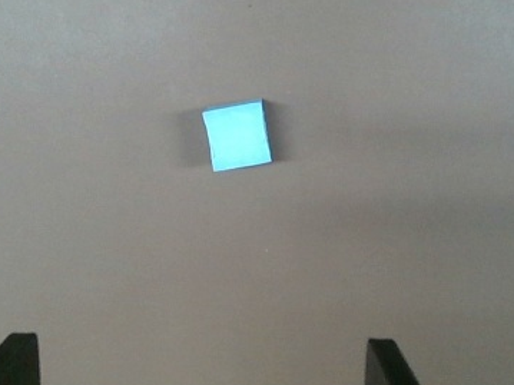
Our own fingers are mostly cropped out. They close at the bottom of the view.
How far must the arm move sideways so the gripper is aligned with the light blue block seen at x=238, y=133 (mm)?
right 10 mm
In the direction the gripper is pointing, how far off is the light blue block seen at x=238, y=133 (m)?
about 0.41 m
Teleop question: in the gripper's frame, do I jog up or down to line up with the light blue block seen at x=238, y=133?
up
